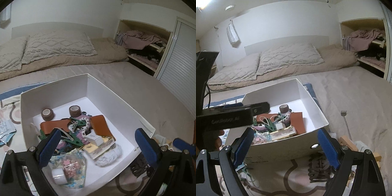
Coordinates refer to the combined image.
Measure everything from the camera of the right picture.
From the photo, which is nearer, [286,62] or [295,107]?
[295,107]

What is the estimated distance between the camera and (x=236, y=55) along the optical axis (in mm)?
1035

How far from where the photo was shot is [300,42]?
1061mm

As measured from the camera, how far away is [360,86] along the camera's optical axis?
547 millimetres

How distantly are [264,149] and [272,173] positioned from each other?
10.2 centimetres

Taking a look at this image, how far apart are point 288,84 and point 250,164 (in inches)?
14.72

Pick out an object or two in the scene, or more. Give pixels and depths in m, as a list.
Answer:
- metal back scratcher [345, 122]: 0.339 m

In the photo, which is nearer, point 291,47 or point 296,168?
point 296,168

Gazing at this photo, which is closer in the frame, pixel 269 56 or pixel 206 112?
pixel 206 112

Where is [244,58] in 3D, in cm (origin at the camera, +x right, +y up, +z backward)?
(-62.6, 52.9, -99.9)

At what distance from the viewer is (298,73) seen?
0.859 metres

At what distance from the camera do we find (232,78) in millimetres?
832

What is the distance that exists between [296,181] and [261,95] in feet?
1.284

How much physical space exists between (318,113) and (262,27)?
4.082 feet

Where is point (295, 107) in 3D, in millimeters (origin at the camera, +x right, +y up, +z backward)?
(9, -44, -439)

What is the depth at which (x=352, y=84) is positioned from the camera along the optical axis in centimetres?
58.5

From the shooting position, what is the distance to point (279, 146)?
178mm

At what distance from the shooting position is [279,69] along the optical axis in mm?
863
